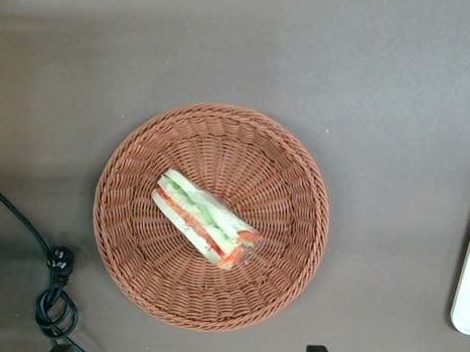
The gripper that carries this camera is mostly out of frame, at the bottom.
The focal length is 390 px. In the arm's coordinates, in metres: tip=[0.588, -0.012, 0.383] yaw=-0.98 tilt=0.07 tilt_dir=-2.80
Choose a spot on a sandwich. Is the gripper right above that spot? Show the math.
Sandwich: pixel (203, 218)
Where the gripper would land: (214, 215)
Error right in the image ≈ -0.013 m
Error up in the image ≈ -0.003 m
Image right, in the arm's axes = (cos(yaw), sin(yaw)) = (cos(-0.98), sin(-0.98)) = (0.557, -0.830)
Image up, in the arm's axes = (-sin(yaw), cos(yaw)) = (0.830, 0.557)
Move = error right × image right + error up × image up = -0.013 × (0.557, -0.830) + (-0.003) × (0.830, 0.557) = (-0.010, 0.009) m
New position = tip + move = (0.588, -0.012) + (-0.010, 0.009) = (0.578, -0.003) m
Length of the move = √((-0.010)² + 0.009²) = 0.013 m
Lined up (within 0.02 m)? 0.013 < 0.02, so yes
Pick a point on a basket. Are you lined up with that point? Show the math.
Basket: pixel (129, 260)
Where the gripper would land: (214, 215)
Error right in the image ≈ -0.119 m
Error up in the image ≈ -0.075 m
Image right, in the arm's axes = (cos(yaw), sin(yaw)) = (cos(-0.98), sin(-0.98)) = (0.557, -0.830)
Image up, in the arm's axes = (-sin(yaw), cos(yaw)) = (0.830, 0.557)
Move = error right × image right + error up × image up = -0.119 × (0.557, -0.830) + (-0.075) × (0.830, 0.557) = (-0.129, 0.057) m
New position = tip + move = (0.588, -0.012) + (-0.129, 0.057) = (0.459, 0.045) m
Length of the move = √((-0.129)² + 0.057²) = 0.141 m
Lined up (within 0.02 m)? 0.141 ≥ 0.02, so no
